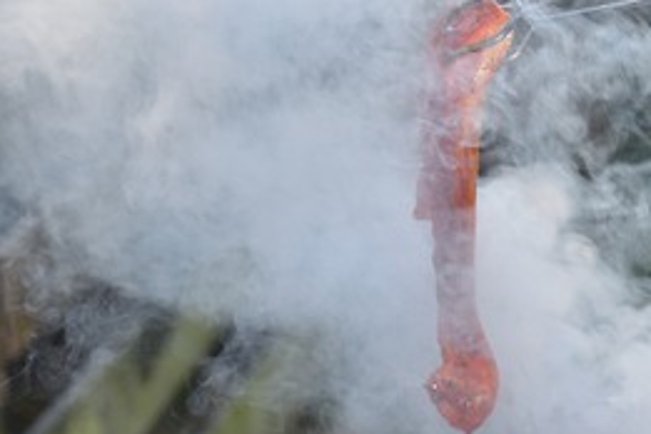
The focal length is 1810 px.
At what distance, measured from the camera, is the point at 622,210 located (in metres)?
3.55

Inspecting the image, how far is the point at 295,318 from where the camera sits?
12.2 ft

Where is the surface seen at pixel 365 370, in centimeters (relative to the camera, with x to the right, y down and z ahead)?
(8, 31, 368)

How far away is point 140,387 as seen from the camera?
4666 mm

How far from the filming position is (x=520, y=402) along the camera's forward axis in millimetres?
3259

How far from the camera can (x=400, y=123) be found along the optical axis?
137 inches

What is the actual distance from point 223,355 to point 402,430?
1655 millimetres

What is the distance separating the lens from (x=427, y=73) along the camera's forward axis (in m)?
2.77

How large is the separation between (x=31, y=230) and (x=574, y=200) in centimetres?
123

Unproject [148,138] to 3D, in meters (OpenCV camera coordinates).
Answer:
(-0.36, -0.16, 3.73)

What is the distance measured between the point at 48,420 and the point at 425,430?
3.73ft

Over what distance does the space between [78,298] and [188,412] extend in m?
1.12

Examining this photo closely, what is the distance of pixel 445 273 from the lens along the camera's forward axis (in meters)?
2.72

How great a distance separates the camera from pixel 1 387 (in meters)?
4.07

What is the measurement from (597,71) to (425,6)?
0.51 metres

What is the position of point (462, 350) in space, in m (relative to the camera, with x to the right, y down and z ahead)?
(0.21, 0.20, 2.75)

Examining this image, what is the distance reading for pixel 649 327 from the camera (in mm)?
3218

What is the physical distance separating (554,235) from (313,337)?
2.26ft
